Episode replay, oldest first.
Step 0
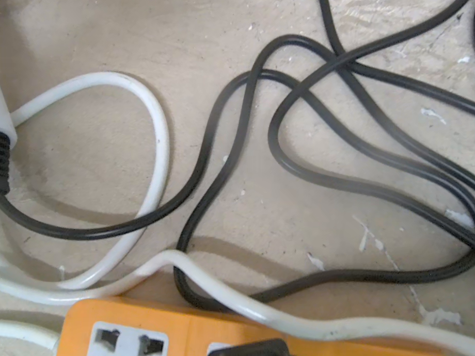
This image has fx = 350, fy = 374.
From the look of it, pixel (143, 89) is 195 mm from the camera.
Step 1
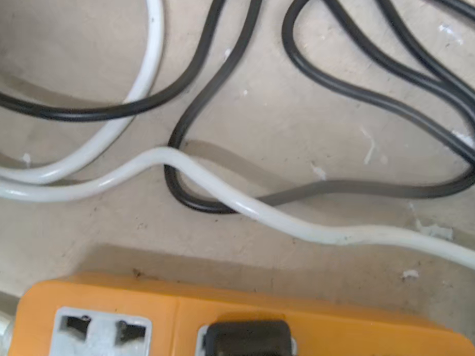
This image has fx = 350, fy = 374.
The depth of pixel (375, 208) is 149 mm.
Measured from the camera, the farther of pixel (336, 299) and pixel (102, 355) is pixel (336, 299).
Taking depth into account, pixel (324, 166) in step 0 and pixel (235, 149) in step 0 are 46 mm apart.
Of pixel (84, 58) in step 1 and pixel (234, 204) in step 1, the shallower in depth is pixel (234, 204) in step 1.
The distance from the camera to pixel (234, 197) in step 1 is 124 mm.
